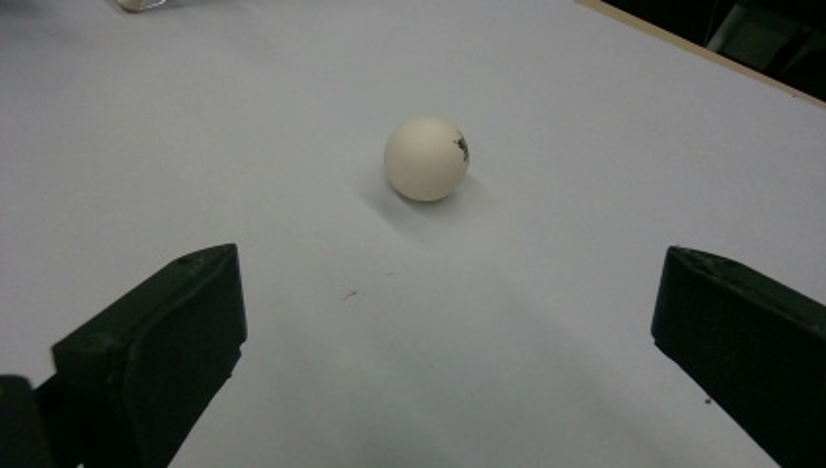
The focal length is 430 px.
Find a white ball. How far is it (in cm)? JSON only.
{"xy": [425, 149], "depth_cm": 18.5}
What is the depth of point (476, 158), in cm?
23.5
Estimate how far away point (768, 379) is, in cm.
6.7
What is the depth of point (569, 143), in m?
0.256
